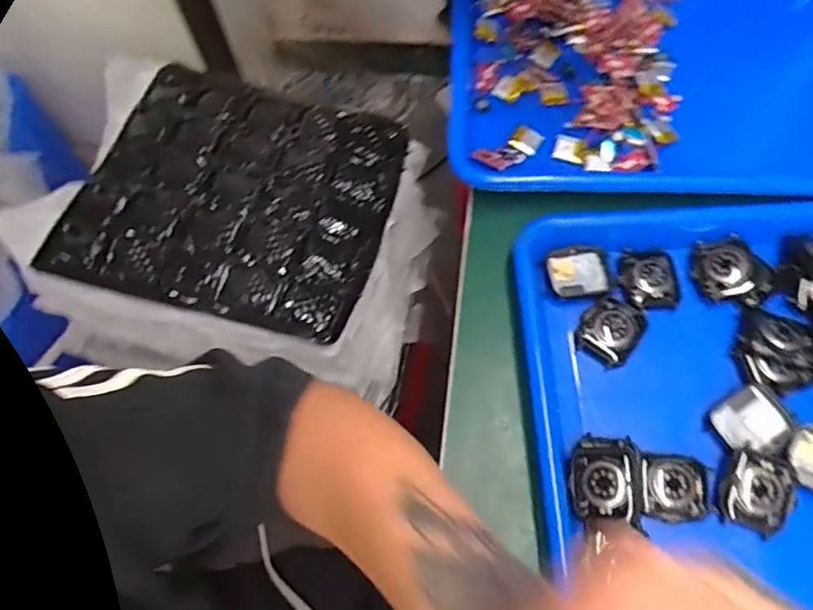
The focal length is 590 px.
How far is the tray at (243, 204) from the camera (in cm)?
59.1
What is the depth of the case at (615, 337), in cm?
39.8
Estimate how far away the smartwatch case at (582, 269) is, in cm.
41.7
